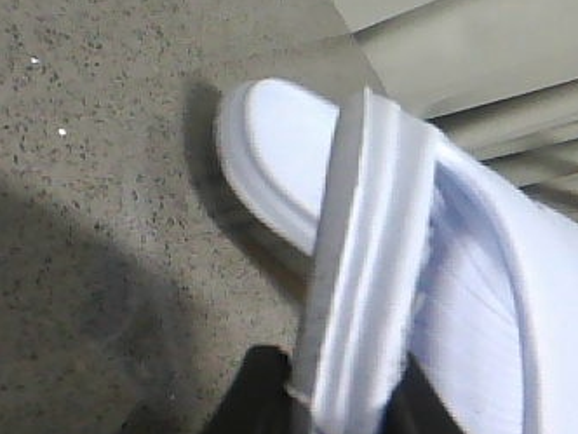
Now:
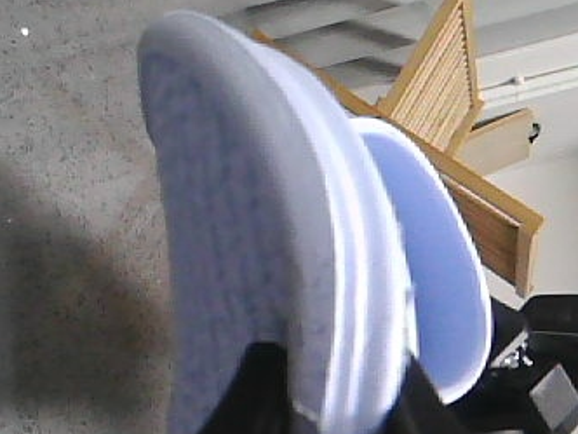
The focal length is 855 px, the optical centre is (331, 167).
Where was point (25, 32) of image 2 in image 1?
hidden
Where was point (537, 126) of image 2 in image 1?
out of view
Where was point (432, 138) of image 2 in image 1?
out of view
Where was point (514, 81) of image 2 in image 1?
out of view
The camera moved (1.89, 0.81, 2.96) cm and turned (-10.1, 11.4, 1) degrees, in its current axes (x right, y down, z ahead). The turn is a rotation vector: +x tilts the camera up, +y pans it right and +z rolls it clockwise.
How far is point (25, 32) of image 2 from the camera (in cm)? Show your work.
In image 1: hidden, so can't triangulate
Depth by eye ≈ 44.2 cm
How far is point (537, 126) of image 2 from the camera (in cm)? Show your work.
In image 1: out of view, so can't triangulate
Depth by eye ≈ 172.9 cm
